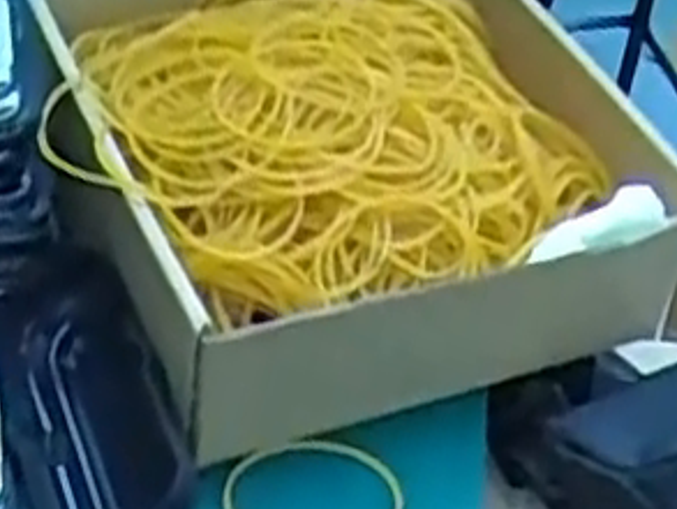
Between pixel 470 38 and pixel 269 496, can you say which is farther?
pixel 470 38

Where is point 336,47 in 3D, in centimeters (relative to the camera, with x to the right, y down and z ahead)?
(-0.1, -7.5, 53.4)

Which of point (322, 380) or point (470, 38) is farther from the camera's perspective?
point (470, 38)

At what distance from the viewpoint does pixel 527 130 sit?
0.55 m

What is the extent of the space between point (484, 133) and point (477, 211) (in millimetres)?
40

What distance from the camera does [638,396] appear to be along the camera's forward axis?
53.6 cm

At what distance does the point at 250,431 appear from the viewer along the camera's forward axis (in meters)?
0.49

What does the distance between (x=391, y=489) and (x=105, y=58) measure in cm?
19.8

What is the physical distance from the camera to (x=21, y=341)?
51.9cm

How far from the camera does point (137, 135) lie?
49.5 centimetres

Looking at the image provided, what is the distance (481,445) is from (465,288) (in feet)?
0.26

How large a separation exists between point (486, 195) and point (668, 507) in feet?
0.40

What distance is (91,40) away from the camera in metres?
0.57

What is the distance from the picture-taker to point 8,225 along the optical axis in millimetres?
490

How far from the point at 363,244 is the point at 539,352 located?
9.2 centimetres

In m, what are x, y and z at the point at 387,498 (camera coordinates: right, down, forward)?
(0.016, 0.081, 0.485)

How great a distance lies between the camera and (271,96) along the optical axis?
0.50 meters

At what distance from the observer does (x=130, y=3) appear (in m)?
0.57

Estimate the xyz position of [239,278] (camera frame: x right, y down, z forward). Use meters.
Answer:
(-0.032, 0.008, 0.473)

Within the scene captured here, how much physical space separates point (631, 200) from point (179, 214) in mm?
153

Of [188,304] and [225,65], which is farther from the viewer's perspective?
[225,65]
